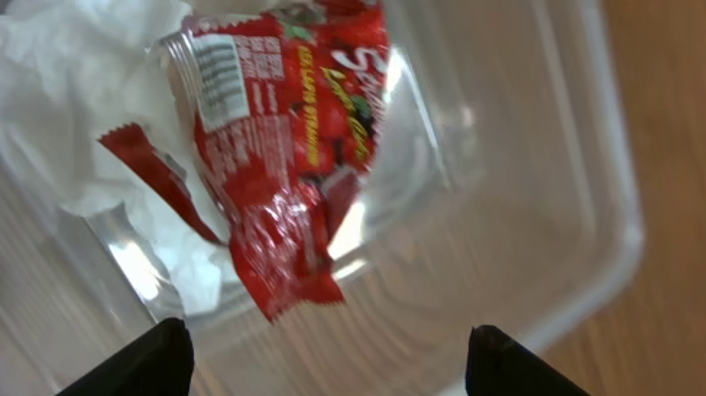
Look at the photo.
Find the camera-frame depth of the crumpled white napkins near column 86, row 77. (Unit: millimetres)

Roughly 156 mm

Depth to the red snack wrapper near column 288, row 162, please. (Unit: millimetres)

Roughly 182 mm

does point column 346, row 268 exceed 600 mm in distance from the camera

No

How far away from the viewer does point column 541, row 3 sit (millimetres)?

Roughly 255 mm

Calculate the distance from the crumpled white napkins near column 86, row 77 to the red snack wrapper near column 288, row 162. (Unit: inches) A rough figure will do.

Roughly 3 in

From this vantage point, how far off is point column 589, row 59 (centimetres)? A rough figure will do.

Roughly 27 cm

